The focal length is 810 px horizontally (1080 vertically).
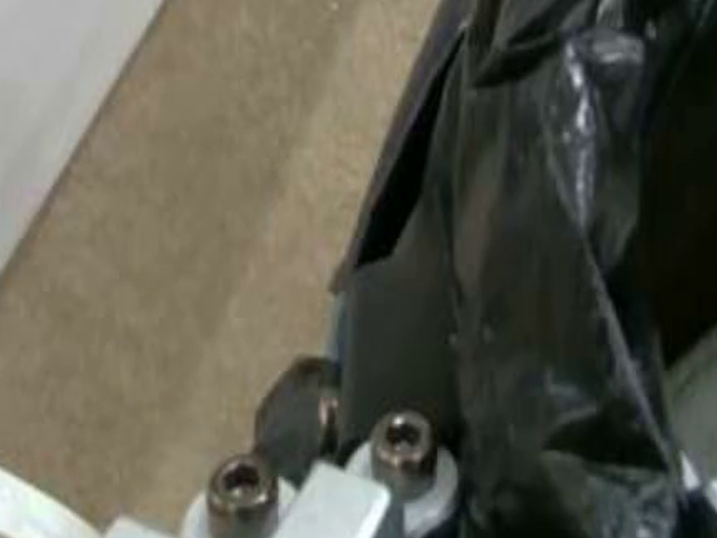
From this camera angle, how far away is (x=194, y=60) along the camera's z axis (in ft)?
2.126

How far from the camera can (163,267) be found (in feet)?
1.881

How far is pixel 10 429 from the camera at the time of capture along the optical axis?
0.520m

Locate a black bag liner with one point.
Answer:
(580, 72)

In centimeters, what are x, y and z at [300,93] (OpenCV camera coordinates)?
(-4.5, -10.4, 64.4)

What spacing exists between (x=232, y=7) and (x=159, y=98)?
0.296 ft

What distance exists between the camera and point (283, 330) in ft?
1.840

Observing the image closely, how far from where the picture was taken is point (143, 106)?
0.627 meters

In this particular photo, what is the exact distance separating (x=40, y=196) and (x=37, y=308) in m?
0.057

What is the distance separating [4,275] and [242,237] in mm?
159

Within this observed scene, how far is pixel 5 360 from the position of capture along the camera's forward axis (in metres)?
0.538

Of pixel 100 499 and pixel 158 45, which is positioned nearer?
pixel 100 499

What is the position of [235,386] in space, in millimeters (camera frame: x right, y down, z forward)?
(-80, 57, 541)

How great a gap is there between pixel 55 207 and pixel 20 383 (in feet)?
0.331

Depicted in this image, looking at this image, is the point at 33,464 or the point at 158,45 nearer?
the point at 33,464

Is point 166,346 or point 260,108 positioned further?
point 260,108

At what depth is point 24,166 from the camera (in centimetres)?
53.1

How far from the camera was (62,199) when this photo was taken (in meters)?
0.587
